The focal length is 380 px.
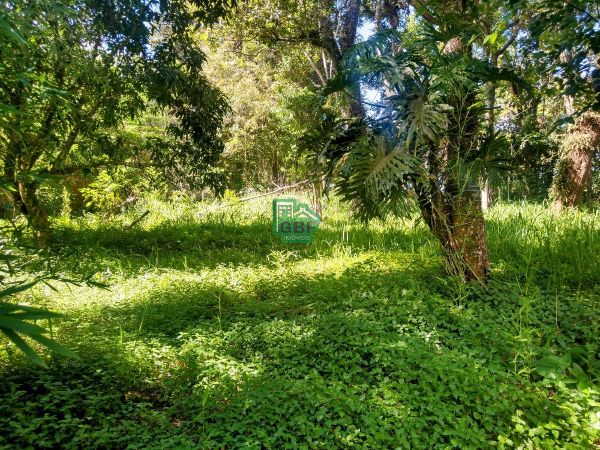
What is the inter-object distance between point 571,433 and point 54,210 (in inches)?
309

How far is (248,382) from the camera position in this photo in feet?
7.04

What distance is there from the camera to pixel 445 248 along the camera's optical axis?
3334 mm

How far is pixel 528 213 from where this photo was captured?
5949mm

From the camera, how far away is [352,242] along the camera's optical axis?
17.5 ft

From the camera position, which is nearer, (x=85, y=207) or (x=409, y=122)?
(x=409, y=122)

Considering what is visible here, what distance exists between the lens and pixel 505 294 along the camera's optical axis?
3.03 meters

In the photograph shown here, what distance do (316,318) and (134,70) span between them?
3.11 m

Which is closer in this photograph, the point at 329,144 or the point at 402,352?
the point at 402,352

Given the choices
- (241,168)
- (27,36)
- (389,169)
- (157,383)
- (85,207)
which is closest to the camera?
(27,36)

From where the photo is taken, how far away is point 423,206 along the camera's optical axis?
11.0ft

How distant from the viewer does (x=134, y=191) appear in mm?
9117

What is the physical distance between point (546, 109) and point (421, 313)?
991cm

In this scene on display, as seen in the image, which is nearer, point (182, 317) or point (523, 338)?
point (523, 338)

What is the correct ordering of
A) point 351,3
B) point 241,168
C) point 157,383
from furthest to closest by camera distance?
1. point 241,168
2. point 351,3
3. point 157,383

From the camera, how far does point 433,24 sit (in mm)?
3613

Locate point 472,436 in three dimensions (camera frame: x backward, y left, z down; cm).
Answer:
(-179, -82, 100)

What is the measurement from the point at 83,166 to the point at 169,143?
1.13 meters

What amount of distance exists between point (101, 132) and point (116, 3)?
6.01 ft

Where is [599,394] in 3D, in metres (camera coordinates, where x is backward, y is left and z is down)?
(-1.96, -1.56, 0.88)

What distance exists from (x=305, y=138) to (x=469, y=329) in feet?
6.63

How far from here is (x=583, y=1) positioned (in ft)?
7.34

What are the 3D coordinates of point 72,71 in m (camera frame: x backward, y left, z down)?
(-3.10, 1.87, -1.26)
